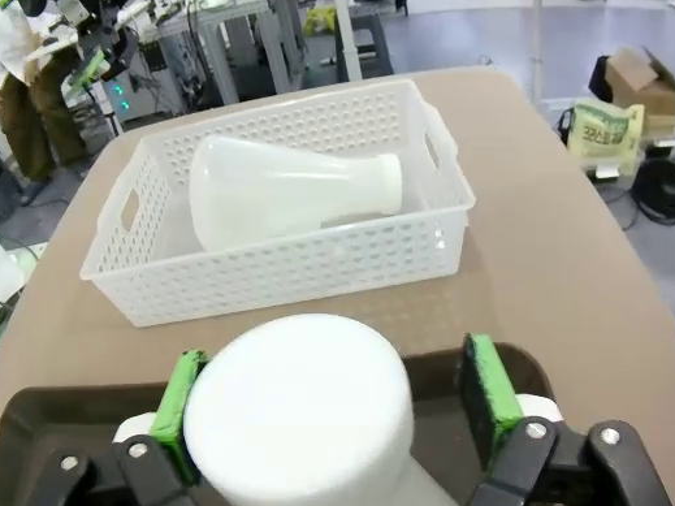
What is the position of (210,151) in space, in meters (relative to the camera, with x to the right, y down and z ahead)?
(-0.103, -0.082, 0.366)

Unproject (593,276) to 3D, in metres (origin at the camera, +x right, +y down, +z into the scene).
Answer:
(0.201, 0.019, 0.334)

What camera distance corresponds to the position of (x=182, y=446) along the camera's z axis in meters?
0.100

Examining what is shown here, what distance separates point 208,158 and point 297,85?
7.423ft

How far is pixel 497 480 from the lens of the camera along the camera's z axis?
75mm

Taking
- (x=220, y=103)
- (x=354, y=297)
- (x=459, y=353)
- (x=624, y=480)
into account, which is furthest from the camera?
(x=220, y=103)

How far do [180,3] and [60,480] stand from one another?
2517 mm

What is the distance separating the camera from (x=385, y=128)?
1.534ft

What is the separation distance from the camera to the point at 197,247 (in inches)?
17.19

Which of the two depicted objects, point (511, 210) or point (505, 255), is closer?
point (505, 255)

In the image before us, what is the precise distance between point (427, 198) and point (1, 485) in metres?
0.437

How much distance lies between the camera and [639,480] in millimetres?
69

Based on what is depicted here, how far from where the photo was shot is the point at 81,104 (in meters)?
3.289

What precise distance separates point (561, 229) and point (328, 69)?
2.783 metres

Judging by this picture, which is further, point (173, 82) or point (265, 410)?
point (173, 82)

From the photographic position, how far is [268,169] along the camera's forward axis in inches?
14.75

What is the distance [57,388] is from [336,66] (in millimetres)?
2916

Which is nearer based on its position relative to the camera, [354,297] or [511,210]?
[354,297]

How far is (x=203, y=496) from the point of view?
10.13 inches

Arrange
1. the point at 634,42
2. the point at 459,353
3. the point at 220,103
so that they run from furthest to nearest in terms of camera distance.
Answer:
the point at 634,42 → the point at 220,103 → the point at 459,353

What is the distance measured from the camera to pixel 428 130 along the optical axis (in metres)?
0.391

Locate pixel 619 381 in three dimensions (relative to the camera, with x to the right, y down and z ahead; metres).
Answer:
(0.188, 0.086, 0.267)

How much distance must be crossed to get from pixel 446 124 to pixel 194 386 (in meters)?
0.483
